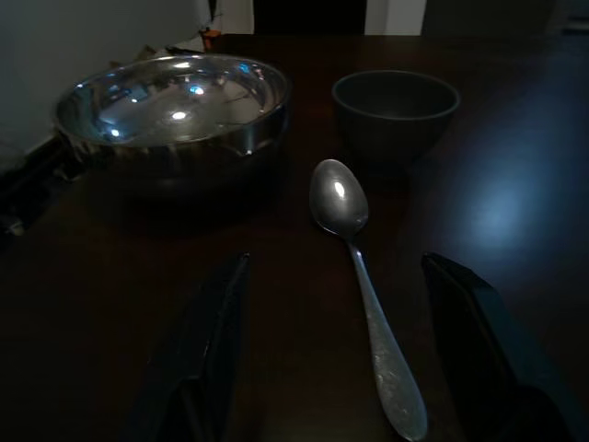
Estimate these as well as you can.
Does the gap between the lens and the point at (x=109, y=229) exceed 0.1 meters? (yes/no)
Yes.
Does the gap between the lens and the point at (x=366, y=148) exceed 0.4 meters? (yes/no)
No.
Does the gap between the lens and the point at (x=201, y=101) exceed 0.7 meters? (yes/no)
No.
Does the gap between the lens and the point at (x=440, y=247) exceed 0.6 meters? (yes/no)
No.
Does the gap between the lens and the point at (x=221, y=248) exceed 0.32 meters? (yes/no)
No.
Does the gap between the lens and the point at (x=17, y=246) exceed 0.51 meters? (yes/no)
No.
